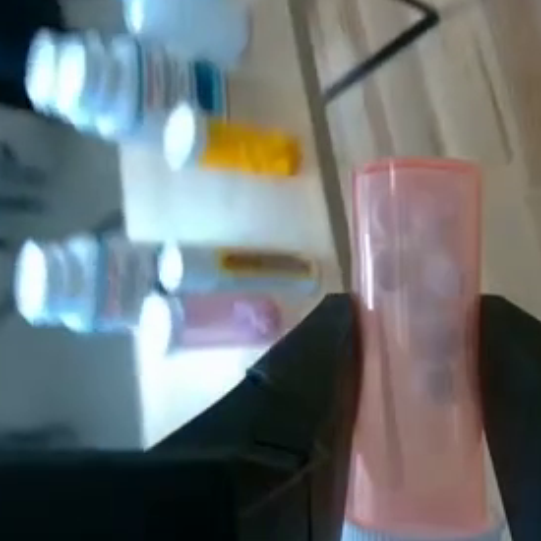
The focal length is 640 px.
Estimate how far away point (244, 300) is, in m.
0.301
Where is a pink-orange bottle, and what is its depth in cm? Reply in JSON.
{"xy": [418, 506], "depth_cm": 9.8}
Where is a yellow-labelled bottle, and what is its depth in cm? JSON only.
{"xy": [209, 142], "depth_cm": 27.8}
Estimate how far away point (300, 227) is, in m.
0.308
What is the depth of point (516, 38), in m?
0.408
